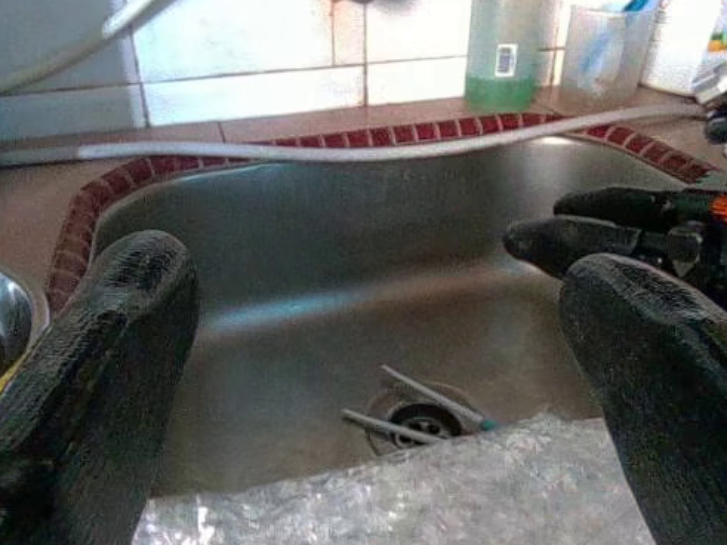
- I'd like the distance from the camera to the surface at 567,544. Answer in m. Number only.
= 0.139
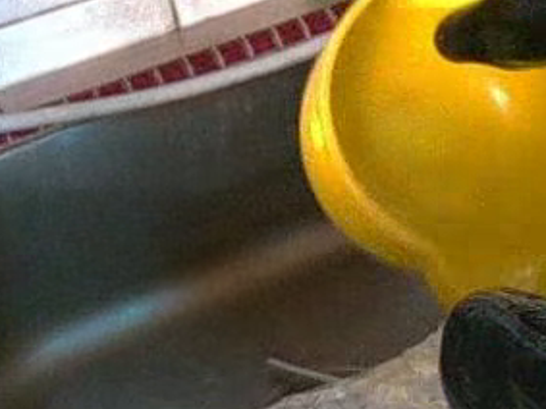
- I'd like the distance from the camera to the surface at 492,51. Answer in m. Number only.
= 0.276
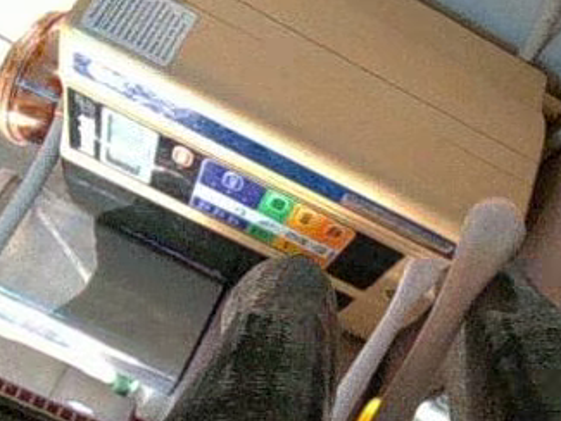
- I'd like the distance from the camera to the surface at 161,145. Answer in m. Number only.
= 0.411
